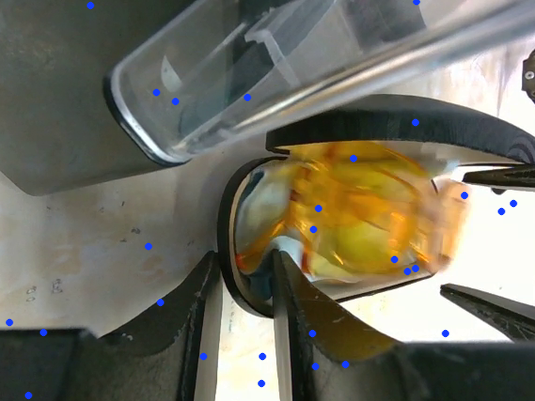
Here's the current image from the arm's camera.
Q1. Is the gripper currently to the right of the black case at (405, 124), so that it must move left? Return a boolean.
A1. False

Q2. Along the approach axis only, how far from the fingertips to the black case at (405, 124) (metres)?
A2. 0.016 meters.

